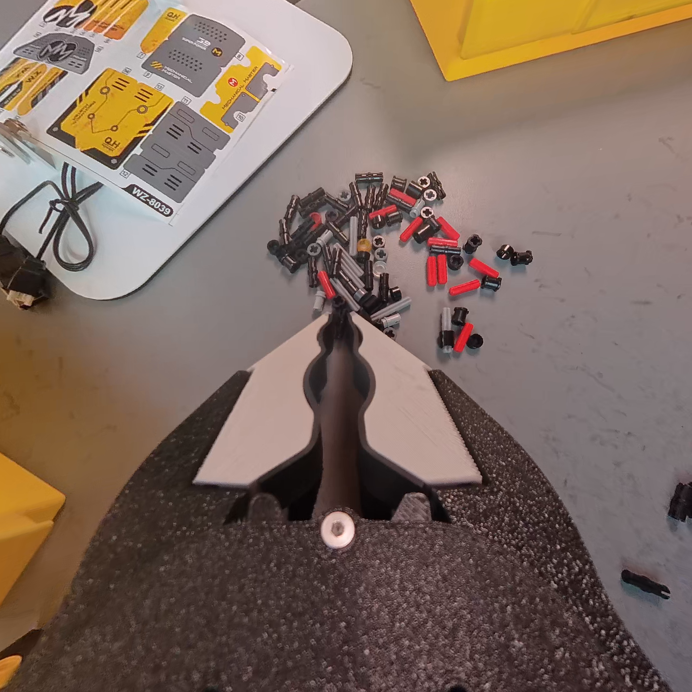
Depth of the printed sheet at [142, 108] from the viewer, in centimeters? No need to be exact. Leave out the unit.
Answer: 17
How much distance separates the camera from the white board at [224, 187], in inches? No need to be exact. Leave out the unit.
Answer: 7
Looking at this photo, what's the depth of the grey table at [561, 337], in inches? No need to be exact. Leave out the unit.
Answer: 6
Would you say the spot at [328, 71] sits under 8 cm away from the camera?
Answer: No
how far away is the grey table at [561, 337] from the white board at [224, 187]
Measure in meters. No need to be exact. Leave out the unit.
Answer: 0.20
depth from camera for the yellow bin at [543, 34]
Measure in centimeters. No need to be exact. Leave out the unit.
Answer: 15
